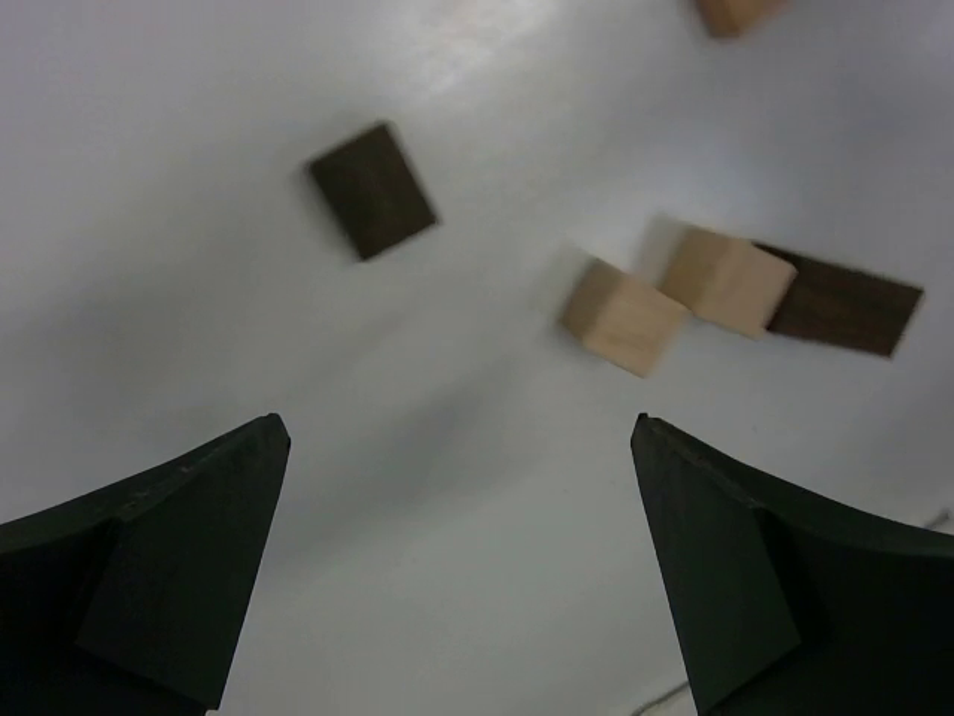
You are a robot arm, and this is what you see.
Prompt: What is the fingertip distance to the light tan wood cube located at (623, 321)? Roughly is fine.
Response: about 0.08 metres

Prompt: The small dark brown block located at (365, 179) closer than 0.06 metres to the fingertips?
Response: no

